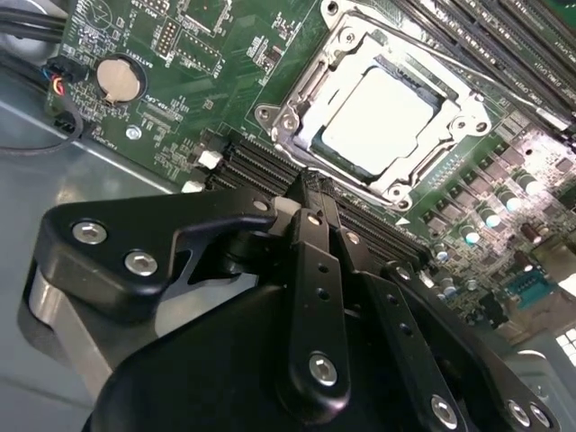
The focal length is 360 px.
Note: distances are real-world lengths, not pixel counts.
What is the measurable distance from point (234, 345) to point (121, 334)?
2.1 cm

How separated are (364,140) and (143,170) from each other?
0.120 m

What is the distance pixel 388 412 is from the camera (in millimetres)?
67

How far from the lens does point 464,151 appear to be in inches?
7.30

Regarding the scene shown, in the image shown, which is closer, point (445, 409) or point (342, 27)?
point (445, 409)

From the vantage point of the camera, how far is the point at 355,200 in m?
0.205

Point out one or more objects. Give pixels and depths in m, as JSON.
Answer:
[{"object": "cpu cover", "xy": [335, 56], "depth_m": 0.157}]

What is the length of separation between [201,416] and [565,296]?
0.798 feet

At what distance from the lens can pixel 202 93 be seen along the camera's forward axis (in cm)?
17.4

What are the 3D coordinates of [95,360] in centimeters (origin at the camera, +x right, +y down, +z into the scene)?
(-3.4, 2.6, 6.3)

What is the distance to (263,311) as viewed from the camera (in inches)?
3.09

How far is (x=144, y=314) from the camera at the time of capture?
2.74 inches

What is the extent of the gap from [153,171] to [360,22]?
129 mm

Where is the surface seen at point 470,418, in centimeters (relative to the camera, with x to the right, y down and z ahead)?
(4.2, 4.7, 8.1)

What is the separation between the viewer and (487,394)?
81 millimetres

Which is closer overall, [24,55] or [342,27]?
[342,27]

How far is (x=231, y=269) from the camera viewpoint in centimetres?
10.7

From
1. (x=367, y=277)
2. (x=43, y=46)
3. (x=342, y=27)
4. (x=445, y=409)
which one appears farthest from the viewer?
(x=43, y=46)
